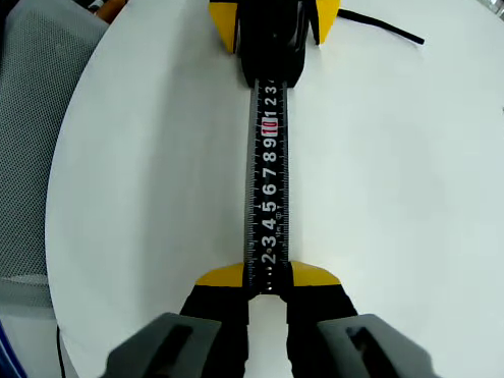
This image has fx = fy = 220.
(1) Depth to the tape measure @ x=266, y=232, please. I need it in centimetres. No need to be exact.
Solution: 11
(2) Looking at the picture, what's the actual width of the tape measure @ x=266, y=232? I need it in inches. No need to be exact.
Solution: 1
